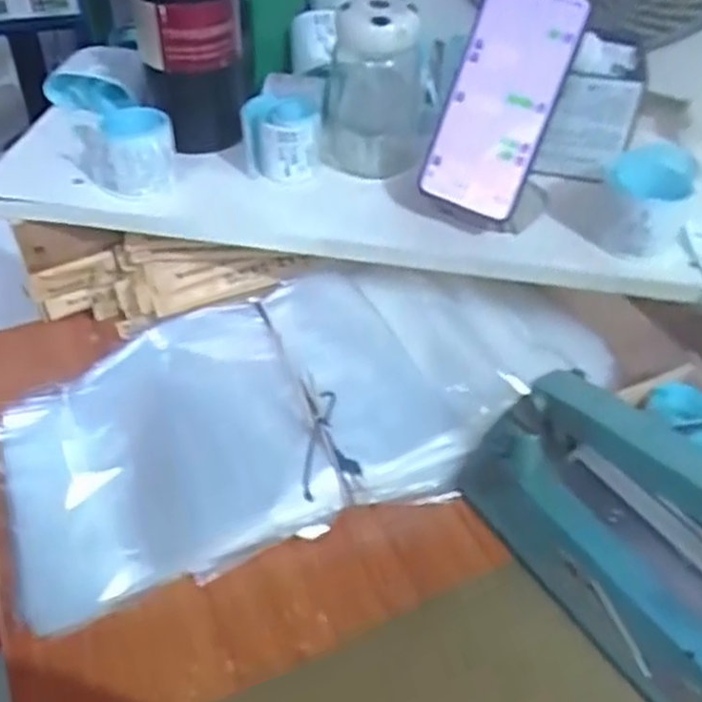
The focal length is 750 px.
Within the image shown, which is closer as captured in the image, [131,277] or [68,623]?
[68,623]

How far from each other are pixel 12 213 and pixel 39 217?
0.87 inches

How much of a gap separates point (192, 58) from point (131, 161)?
0.096m

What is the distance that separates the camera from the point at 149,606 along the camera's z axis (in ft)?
1.581

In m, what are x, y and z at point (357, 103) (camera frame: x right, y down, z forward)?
(0.005, -0.216, 0.655)

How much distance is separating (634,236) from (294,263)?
0.903 ft

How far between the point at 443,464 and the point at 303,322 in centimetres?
15.9

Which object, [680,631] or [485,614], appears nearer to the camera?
[680,631]

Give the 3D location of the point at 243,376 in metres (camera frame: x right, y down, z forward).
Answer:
(-0.079, 0.019, 0.558)

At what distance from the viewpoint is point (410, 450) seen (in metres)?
0.520

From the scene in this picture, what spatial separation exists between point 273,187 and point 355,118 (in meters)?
0.108

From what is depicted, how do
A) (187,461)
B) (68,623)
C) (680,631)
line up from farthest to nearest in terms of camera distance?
(187,461), (68,623), (680,631)

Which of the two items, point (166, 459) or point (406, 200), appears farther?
point (406, 200)

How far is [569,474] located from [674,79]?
1.268 ft

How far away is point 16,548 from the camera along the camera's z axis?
0.510 m

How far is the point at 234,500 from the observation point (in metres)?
0.497

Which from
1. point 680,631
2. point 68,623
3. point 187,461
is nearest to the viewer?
point 680,631

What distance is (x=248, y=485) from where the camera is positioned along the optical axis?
1.642 feet

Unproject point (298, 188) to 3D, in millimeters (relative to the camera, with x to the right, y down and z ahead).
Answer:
(-43, -132, 609)

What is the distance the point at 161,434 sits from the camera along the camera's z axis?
54.4cm

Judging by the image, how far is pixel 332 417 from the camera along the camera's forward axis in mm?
531

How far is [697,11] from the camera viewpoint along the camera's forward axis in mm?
616

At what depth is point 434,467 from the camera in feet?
1.736
